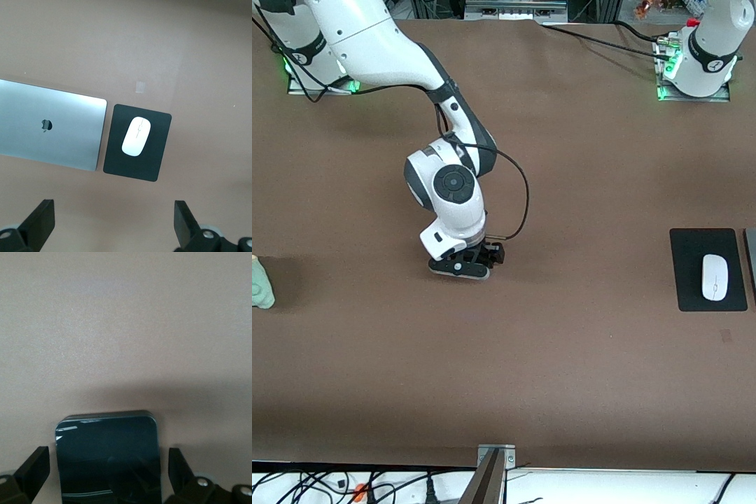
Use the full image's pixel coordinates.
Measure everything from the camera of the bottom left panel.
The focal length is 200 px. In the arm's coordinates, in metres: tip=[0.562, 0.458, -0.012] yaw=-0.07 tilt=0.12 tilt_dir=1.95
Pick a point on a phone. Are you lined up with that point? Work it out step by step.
Phone: at (107, 459)
Spot straight below the gripper: (110, 452)
Offset right in the image ≈ 0.000 m
Offset up in the image ≈ 0.004 m
Image right, in the arm's axes = (cos(yaw), sin(yaw)) = (cos(-0.07), sin(-0.07)) = (0.998, -0.070)
Image up, in the arm's axes = (-sin(yaw), cos(yaw)) = (0.070, 0.998)
Move = offset right * image right + offset up * image up = 0.000 * (0.998, -0.070) + 0.004 * (0.070, 0.998) = (0.000, 0.004) m
New position = tip + move = (0.562, 0.458) + (0.000, 0.004) = (0.562, 0.462) m
Length of the move = sqrt(0.000^2 + 0.004^2) = 0.004 m
Lined up (within 0.02 m)? 0.004 < 0.02, so yes
